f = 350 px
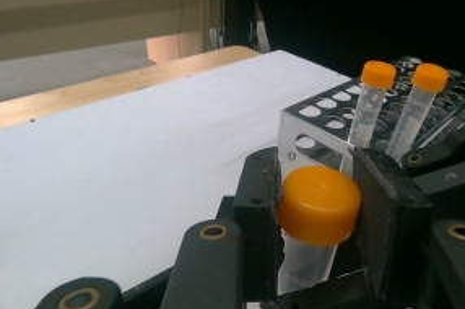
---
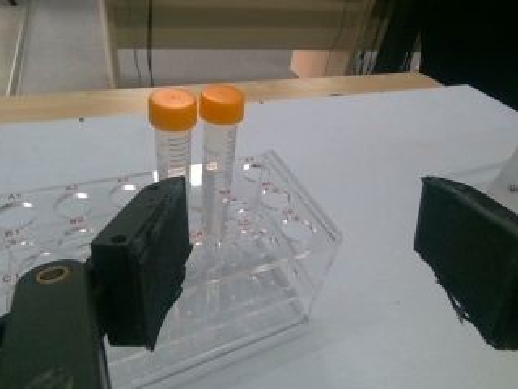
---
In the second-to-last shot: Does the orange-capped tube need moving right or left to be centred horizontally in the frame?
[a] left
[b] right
a
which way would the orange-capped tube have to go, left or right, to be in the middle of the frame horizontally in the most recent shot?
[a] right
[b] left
a
